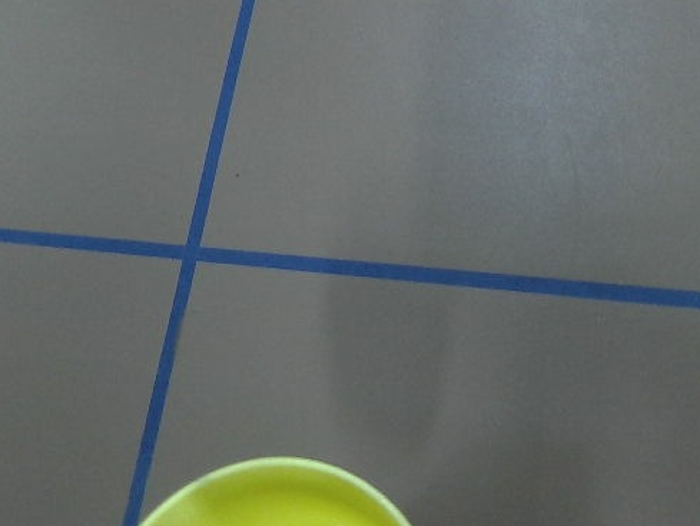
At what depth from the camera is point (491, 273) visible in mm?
387

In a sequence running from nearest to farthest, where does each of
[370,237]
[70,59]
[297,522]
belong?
[297,522]
[370,237]
[70,59]

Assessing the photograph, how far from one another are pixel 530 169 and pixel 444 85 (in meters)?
0.08

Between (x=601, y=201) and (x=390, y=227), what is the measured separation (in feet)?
0.42

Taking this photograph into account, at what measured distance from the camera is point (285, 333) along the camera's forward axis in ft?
1.33

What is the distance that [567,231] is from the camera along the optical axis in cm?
38.2

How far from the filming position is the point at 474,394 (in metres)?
0.37

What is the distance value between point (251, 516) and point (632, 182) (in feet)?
0.94

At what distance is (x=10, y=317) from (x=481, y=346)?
0.31m

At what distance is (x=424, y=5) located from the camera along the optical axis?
445 millimetres

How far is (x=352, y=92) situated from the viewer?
1.442 ft

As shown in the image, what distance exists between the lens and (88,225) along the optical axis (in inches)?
18.11

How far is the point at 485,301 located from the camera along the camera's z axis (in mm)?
383

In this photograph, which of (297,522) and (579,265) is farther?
(579,265)

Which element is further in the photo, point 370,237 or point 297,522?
point 370,237

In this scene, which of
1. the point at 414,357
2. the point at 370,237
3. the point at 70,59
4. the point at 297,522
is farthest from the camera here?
the point at 70,59

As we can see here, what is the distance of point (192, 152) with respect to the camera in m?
0.46

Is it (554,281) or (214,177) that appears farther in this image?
(214,177)

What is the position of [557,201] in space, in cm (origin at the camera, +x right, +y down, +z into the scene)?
(12.4, -3.7, 38.8)

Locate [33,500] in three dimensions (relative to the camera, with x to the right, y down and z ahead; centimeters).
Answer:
(-19.5, 14.6, 41.6)

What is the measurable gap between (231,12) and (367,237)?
0.668 feet

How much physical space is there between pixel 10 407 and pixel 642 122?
435 mm

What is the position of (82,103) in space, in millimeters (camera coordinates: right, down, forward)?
(-195, -116, 488)
